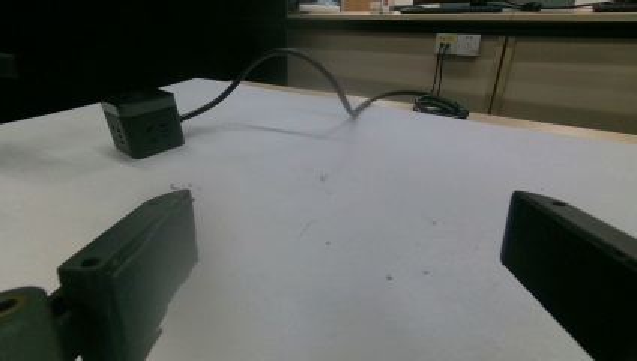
In reality, the cube at (141,122) is 6.9 centimeters wide.
